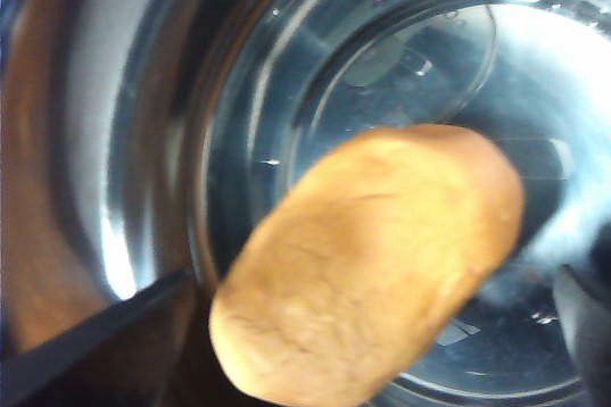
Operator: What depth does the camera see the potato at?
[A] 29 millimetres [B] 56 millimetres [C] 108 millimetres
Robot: C
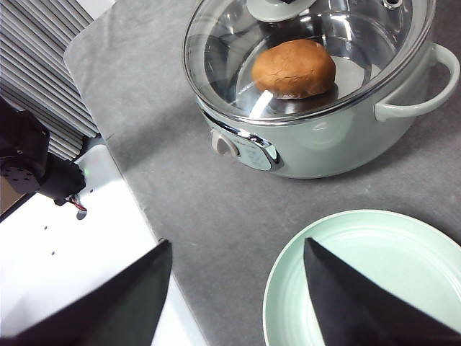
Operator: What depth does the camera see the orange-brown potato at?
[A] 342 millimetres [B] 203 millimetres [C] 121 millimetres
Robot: A
